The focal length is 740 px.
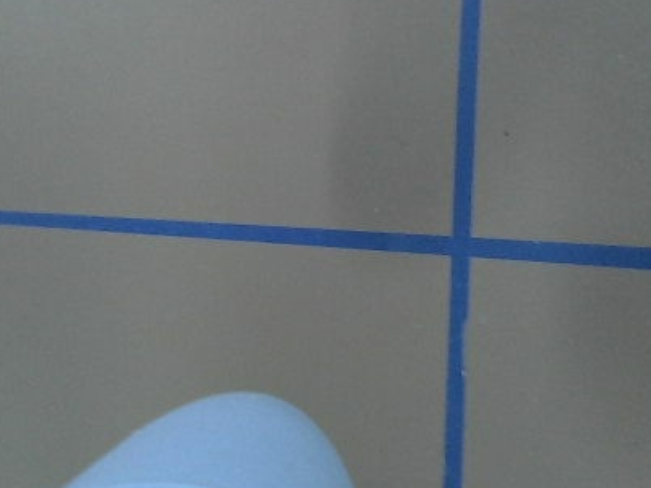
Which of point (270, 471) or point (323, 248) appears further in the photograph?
point (323, 248)

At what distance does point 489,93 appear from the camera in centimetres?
38.5

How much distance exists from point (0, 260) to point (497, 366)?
370 millimetres

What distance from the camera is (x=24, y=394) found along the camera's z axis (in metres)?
0.55

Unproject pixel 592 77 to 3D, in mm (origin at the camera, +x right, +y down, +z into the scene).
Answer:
(130, -81, 361)

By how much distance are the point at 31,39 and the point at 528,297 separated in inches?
15.93

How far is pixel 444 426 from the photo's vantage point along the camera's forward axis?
400 mm

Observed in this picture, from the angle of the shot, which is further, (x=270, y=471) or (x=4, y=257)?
(x=4, y=257)

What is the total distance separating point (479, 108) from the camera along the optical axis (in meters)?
0.39

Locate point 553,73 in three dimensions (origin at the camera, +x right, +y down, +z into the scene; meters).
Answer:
(0.114, -0.086, 0.370)

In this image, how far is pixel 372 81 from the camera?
1.363 ft

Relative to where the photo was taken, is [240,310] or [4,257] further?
[4,257]

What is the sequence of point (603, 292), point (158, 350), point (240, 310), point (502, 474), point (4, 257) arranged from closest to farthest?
point (603, 292), point (502, 474), point (240, 310), point (158, 350), point (4, 257)

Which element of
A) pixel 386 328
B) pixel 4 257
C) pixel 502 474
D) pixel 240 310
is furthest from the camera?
pixel 4 257

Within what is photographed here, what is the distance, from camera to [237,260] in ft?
1.50

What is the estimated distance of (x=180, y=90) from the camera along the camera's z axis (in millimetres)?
478

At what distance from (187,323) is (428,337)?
0.532 feet

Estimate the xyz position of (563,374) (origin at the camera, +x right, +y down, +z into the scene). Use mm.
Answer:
(117, 65, 371)

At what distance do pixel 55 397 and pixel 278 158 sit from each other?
24.8 centimetres

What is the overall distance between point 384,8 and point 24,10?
29.7cm

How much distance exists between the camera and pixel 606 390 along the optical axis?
14.27 inches

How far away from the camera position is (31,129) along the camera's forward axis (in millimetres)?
547

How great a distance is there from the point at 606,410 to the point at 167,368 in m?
0.27
